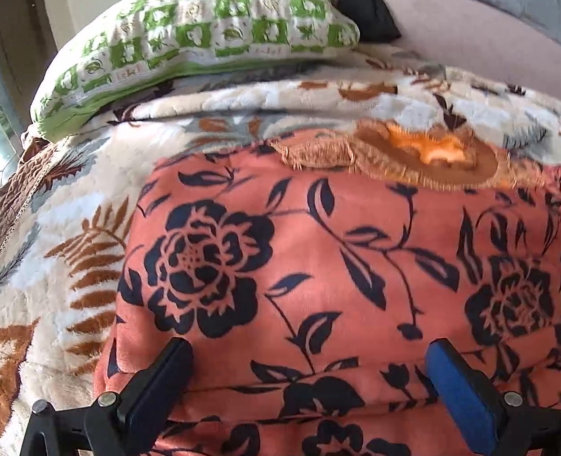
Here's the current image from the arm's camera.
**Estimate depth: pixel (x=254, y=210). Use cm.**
15.5 centimeters or so.

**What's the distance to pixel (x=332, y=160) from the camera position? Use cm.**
It's 19.9 centimeters away.

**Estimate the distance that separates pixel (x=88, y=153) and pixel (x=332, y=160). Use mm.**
Somewhere around 317 millimeters.

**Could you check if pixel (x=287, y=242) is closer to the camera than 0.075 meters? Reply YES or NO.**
NO.

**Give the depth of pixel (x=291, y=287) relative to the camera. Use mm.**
Depth: 129 millimeters.

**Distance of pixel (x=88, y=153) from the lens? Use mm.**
I'd say 296 millimeters.

